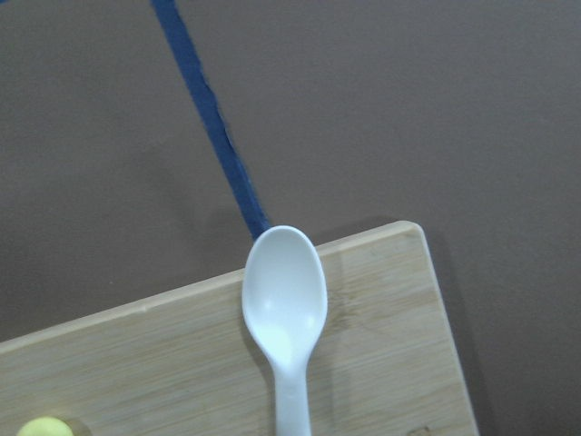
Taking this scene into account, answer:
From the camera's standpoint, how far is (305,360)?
0.164m

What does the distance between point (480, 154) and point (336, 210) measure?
0.233 feet

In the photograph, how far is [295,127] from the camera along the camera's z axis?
0.608 ft

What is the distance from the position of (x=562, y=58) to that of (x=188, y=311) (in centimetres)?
20.1

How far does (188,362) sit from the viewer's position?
0.172m

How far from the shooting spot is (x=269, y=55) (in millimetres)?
183

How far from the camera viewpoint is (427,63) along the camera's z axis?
188mm

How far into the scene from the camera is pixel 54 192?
0.179 metres

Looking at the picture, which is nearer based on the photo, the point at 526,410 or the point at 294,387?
the point at 294,387

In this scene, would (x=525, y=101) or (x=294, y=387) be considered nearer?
(x=294, y=387)

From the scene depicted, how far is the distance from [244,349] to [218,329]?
0.045 feet

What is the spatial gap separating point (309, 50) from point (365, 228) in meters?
0.082

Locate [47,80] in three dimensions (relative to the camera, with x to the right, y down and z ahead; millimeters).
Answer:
(-102, -59, 176)

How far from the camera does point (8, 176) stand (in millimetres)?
178

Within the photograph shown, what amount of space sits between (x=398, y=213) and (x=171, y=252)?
0.338ft

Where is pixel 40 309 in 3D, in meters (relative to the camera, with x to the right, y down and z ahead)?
(-0.108, 0.038, 0.181)

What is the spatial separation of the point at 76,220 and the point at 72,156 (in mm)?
27

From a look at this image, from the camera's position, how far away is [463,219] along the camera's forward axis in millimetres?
194

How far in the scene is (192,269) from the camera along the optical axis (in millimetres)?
186

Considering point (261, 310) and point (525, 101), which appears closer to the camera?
point (261, 310)

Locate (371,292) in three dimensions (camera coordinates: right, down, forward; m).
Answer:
(0.034, 0.030, 0.176)
